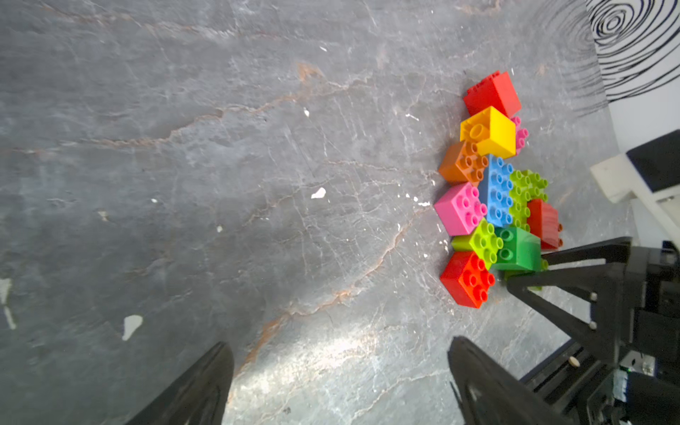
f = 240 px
To touch the blue brick at column 494, row 185, the robot must shift its gripper 14.5cm to the right, 1.0cm up and 14.6cm forward.
Measured along the approach axis, the fingertips are short of the pink brick at column 461, row 211 by 11.7cm.
The lego at column 466, row 278 is located 14.2cm from the end effector's fingertips.
Seen from the wrist camera, the pink brick at column 461, row 211 is offset from the fingertips by 10.4cm to the right.
